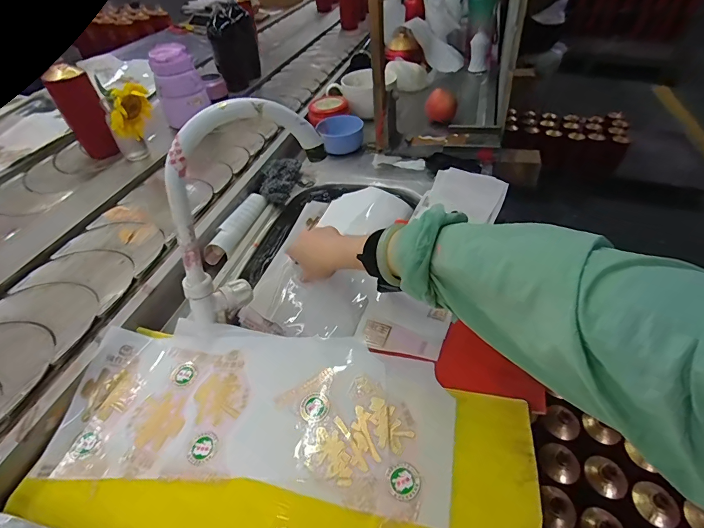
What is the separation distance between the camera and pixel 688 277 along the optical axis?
0.22 m

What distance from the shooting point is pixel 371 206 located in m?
0.73

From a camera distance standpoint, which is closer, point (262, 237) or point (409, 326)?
point (409, 326)

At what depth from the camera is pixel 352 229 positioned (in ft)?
2.37

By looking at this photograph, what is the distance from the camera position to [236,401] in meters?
0.43

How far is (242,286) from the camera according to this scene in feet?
1.66

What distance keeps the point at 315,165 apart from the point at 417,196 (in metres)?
0.24

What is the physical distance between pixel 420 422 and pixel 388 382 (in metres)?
0.06

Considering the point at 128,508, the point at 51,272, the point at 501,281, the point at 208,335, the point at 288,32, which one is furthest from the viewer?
the point at 288,32

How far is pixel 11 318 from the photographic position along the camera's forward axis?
0.52m

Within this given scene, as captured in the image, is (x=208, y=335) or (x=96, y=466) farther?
(x=208, y=335)

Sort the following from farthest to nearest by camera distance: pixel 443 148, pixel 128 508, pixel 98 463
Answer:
pixel 443 148 → pixel 98 463 → pixel 128 508

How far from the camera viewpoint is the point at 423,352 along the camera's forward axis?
18.27 inches

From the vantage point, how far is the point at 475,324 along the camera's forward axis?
0.36m

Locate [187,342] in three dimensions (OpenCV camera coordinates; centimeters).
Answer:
(-21.9, 10.5, 48.8)

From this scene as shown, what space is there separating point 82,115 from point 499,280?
0.91m

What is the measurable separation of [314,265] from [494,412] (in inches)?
11.44

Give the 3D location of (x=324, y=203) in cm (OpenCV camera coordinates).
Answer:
(-5.7, -12.5, 76.0)

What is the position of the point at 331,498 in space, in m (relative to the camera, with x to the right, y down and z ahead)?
(-0.020, 0.230, 0.357)

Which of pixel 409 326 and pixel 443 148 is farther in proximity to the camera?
pixel 443 148

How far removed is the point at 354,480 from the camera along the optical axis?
36.7 cm

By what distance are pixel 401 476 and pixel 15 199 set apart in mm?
886

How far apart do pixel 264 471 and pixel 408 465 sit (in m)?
0.15
